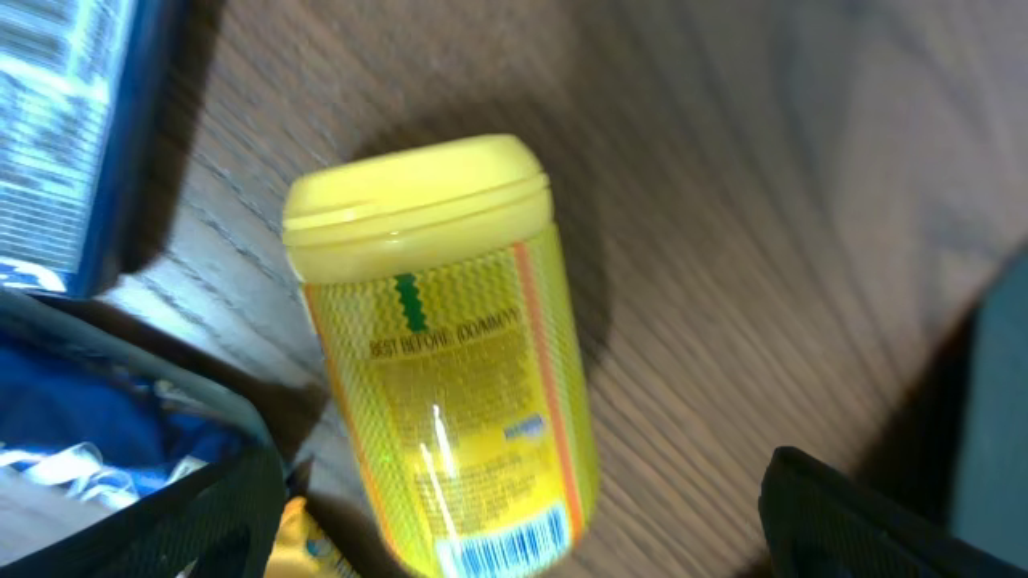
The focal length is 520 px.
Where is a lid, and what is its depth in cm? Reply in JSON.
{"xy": [397, 191], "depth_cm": 9.1}
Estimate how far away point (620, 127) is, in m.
0.155
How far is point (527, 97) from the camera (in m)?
0.146
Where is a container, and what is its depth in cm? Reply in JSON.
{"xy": [423, 241], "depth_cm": 9.1}
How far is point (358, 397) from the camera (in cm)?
10.2
